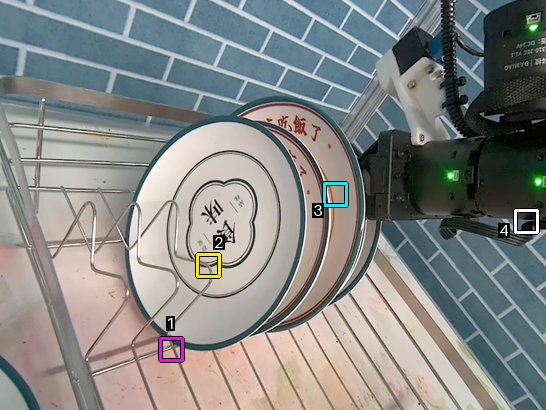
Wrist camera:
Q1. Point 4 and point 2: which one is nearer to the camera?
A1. Point 4.

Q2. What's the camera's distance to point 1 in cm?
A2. 32.2 centimetres.

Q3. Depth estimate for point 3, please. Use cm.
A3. 30.3 centimetres.

